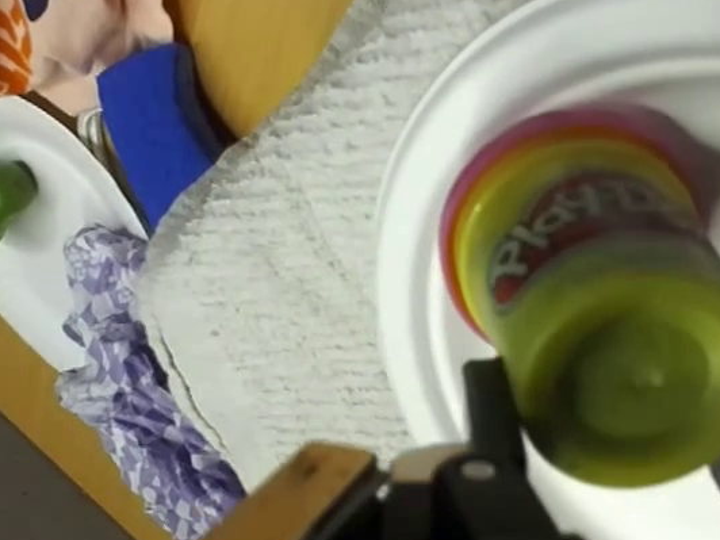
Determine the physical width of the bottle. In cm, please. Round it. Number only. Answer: 3
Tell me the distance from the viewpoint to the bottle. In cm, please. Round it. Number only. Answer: 14
